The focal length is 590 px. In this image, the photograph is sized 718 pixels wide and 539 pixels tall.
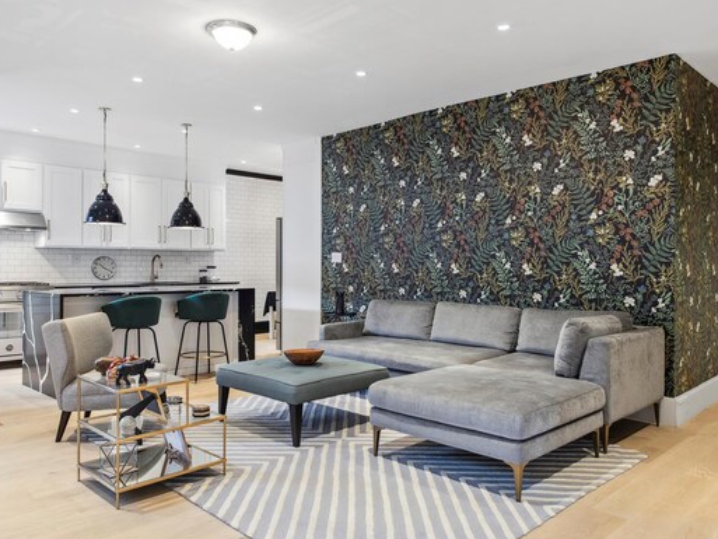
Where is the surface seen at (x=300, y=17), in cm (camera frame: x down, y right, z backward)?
(-156, -36, -368)

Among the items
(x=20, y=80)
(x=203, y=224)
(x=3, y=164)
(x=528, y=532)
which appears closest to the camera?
(x=528, y=532)

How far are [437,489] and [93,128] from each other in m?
5.63

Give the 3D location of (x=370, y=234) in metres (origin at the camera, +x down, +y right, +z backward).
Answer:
(-0.38, 0.12, -6.44)

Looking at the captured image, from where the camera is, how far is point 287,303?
292 inches

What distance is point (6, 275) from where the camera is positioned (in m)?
7.04

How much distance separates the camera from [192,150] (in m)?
7.94

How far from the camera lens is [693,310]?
4606mm

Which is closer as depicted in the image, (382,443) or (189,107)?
(382,443)

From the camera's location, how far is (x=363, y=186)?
6521 millimetres

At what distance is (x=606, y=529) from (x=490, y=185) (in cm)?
331

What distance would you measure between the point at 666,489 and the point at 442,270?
2956mm

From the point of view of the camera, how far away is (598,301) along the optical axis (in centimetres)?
468

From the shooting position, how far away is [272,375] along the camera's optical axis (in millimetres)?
3951

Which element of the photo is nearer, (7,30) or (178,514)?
(178,514)

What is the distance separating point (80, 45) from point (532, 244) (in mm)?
3787

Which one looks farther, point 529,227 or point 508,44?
point 529,227

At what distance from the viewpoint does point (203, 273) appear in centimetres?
903

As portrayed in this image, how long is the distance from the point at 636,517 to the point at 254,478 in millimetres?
1899

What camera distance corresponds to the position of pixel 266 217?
995 centimetres

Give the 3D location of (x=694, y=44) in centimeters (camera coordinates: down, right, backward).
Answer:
(-152, 226, -409)

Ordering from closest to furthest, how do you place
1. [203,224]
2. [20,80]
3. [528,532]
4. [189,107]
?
1. [528,532]
2. [20,80]
3. [189,107]
4. [203,224]

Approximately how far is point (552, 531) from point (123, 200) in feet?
22.7
